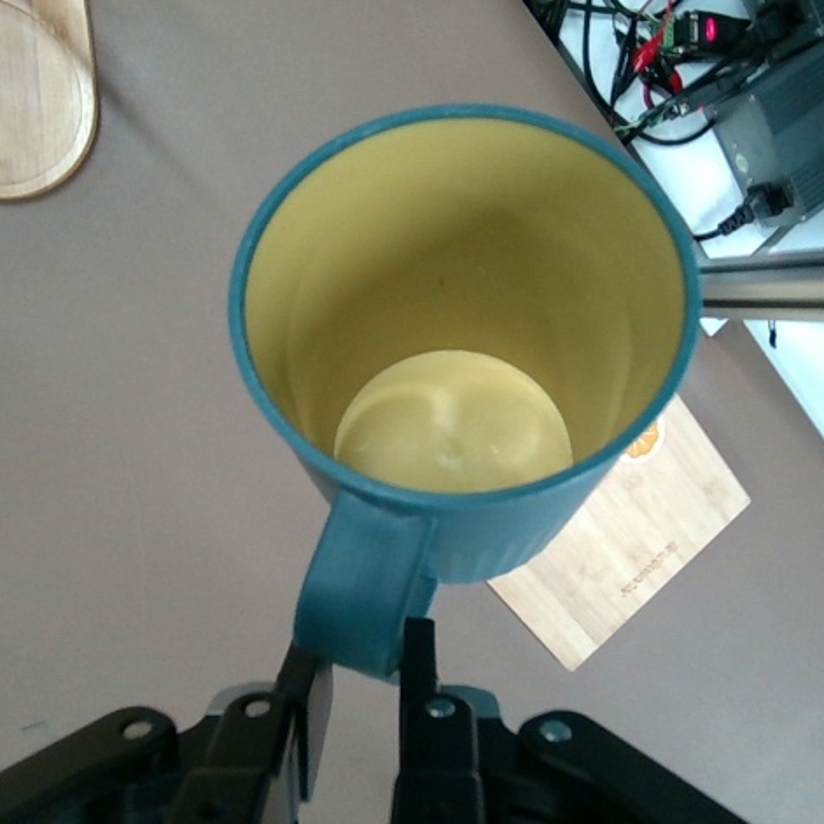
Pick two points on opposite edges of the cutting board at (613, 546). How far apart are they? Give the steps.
Real size ~ 23.9 cm
Edge pixels: (530, 628), (714, 449)
Size in pixels = sqrt((714 - 530)**2 + (628 - 449)**2) = 257 px
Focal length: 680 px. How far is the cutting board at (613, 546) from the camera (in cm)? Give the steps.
Distance from the camera = focal length * real size / size in pixels = 680 * 23.9 / 257 = 63.2 cm
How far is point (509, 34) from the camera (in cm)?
53.4
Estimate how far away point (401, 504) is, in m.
0.118
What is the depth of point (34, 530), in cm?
51.8
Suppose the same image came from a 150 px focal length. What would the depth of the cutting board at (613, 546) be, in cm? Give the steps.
Distance from the camera = focal length * real size / size in pixels = 150 * 23.9 / 257 = 13.9 cm
